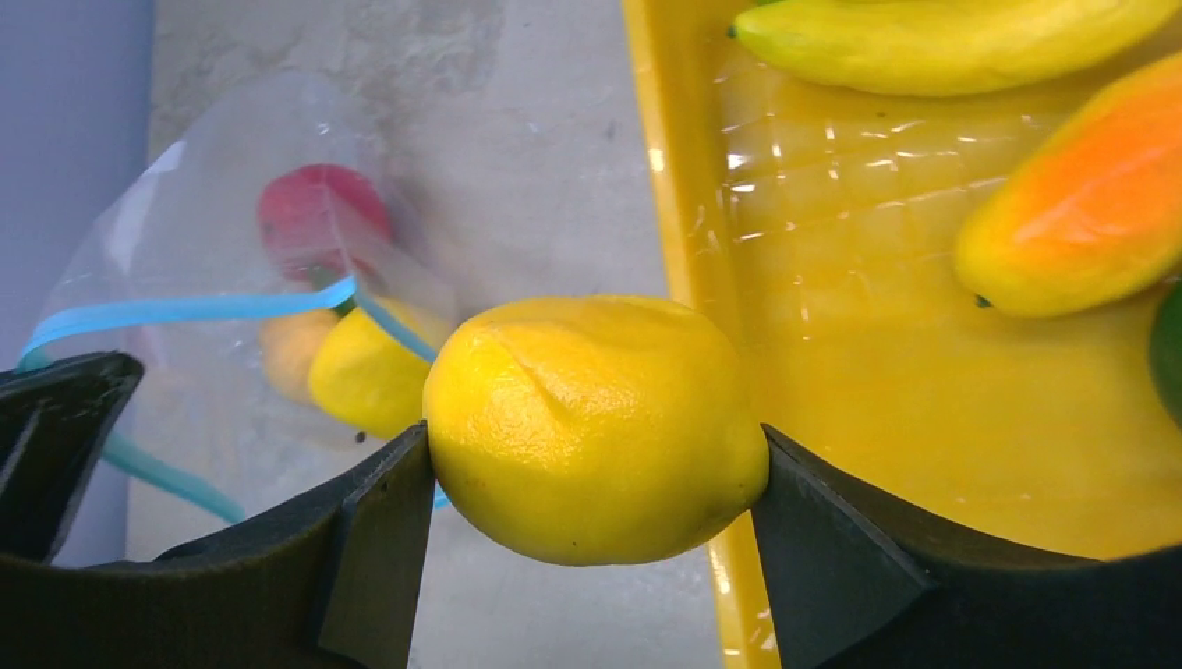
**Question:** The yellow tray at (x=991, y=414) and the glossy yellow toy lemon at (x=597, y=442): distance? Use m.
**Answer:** 0.220 m

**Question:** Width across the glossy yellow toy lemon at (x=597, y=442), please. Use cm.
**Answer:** 7.0 cm

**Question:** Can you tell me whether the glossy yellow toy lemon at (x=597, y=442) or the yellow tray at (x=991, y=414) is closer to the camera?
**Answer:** the glossy yellow toy lemon

